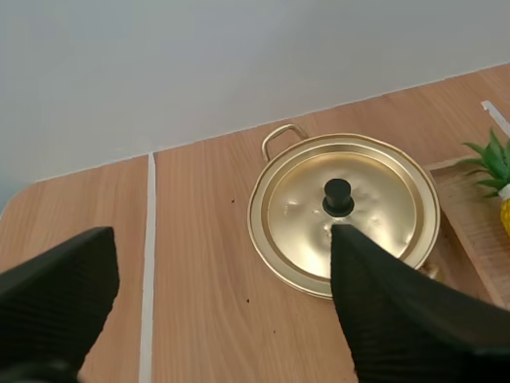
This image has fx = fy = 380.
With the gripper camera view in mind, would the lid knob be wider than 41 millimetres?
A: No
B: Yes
A
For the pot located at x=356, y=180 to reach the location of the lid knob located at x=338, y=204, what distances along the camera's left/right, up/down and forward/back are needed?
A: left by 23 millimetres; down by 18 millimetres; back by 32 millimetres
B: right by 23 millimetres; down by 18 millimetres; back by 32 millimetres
A
